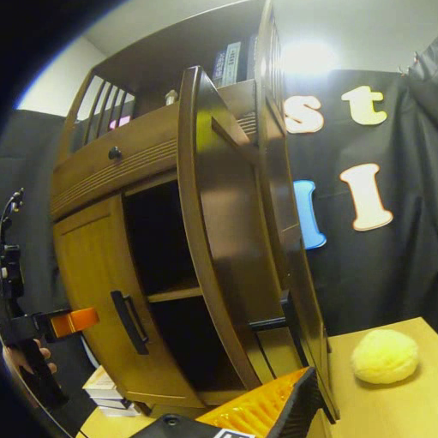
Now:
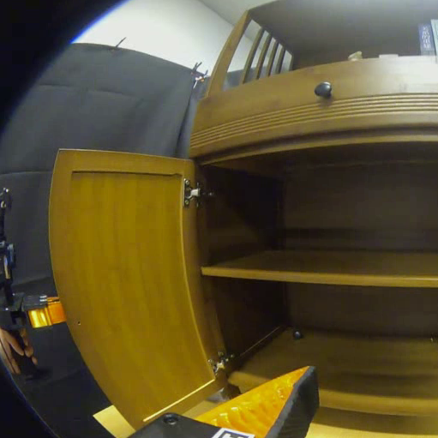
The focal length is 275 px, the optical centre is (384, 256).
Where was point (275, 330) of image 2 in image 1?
hidden
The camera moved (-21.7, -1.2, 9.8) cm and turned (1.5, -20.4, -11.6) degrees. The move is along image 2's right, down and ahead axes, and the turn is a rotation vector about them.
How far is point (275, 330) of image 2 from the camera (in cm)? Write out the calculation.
Match in image 1: hidden, so can't triangulate
Depth by eye ≈ 72.5 cm
